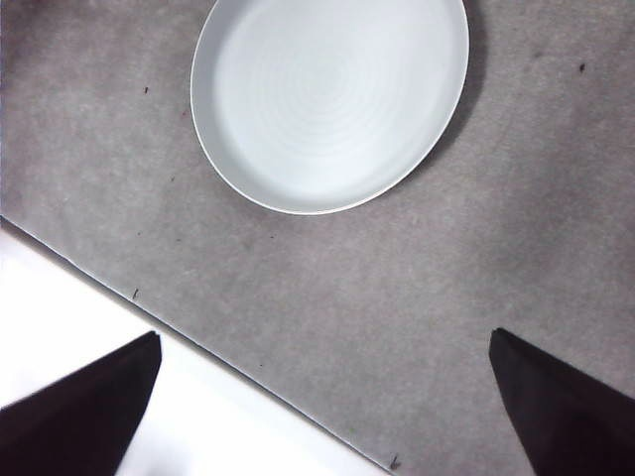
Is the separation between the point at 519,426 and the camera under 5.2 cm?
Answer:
No
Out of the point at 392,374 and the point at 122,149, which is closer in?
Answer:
The point at 392,374 is nearer.
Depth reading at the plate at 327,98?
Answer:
The depth is 29.3 cm.
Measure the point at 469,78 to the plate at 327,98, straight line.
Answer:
Around 8.8 cm.
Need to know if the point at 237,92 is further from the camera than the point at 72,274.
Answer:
No
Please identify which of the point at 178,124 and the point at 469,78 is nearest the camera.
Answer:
It's the point at 469,78.
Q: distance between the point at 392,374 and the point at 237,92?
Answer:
Roughly 21.6 cm.
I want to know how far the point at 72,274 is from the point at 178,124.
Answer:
My estimate is 15.2 cm.
